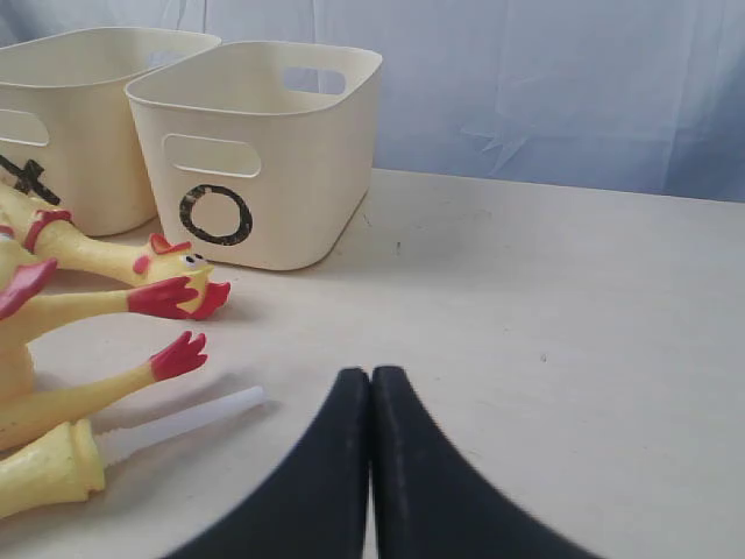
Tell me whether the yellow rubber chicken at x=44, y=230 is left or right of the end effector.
left

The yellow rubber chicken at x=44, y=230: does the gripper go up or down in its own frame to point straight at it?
down

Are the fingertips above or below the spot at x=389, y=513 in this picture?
above

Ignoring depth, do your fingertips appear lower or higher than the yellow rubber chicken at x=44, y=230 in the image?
lower

